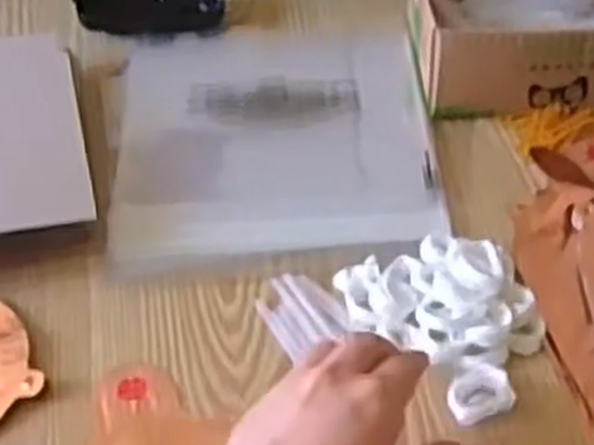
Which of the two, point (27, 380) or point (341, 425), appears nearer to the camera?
point (341, 425)

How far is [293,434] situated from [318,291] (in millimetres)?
185

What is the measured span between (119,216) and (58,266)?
0.165ft

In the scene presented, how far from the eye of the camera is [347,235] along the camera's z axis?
61.1cm

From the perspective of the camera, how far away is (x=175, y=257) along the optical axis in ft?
1.969

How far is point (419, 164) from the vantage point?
64.8 centimetres

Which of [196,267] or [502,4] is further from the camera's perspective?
[502,4]

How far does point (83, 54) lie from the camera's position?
74.3cm

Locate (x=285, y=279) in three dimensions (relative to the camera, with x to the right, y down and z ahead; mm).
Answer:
(-6, 33, 588)

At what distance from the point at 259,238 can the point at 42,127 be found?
0.149 m

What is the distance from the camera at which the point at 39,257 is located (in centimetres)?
59.8

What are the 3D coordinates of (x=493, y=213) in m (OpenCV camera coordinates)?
(0.121, -0.005, 0.614)

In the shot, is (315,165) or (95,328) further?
(315,165)

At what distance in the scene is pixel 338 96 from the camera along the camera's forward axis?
70.4 centimetres

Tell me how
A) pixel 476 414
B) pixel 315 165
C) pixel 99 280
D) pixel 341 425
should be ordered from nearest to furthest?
pixel 341 425
pixel 476 414
pixel 99 280
pixel 315 165

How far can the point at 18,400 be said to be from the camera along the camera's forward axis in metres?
0.525

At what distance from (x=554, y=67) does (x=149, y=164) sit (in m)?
0.273

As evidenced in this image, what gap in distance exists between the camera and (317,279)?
0.588 m

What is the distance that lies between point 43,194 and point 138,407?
0.504ft

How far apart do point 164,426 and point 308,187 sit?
191mm

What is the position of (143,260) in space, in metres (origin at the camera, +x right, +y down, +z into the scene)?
(-0.090, 0.022, 0.599)

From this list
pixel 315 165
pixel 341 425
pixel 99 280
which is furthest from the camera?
pixel 315 165

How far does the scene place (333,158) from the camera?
65.9 centimetres
